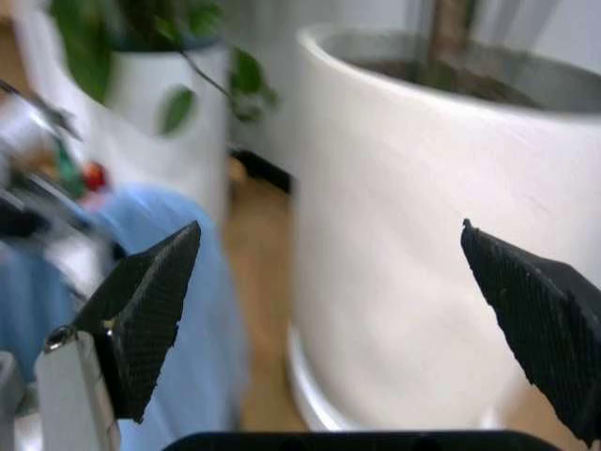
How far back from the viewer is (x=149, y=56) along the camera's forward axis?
0.667 m

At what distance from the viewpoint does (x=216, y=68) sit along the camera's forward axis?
77.4 cm

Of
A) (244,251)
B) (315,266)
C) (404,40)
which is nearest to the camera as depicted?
(315,266)

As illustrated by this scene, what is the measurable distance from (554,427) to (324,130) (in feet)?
2.237

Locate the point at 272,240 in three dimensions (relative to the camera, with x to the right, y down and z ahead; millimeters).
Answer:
(-79, 24, 970)

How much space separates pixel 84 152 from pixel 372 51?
1007mm

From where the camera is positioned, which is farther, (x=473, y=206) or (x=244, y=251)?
(x=244, y=251)

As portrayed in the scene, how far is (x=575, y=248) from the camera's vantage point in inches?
10.26

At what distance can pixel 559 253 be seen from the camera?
0.259 meters

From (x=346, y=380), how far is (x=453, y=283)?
18.3 cm

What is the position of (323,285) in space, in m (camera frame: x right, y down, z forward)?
(0.032, 0.052, 0.384)

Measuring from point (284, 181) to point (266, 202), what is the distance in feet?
0.334

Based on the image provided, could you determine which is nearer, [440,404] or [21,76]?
[440,404]

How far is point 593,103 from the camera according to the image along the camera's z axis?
15.71 inches

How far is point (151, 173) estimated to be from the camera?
30.72 inches

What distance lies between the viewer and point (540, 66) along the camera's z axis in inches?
18.11

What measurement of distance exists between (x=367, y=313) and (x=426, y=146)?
0.154 metres

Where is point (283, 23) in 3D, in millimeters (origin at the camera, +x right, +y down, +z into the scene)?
(-48, -503, 983)

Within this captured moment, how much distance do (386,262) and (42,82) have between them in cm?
117.0

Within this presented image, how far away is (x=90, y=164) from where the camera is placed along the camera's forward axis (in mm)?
1022

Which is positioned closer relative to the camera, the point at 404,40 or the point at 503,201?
the point at 503,201

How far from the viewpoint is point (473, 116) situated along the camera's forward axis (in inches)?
9.01

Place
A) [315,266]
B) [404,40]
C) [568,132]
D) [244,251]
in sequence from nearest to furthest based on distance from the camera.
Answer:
[568,132], [315,266], [404,40], [244,251]
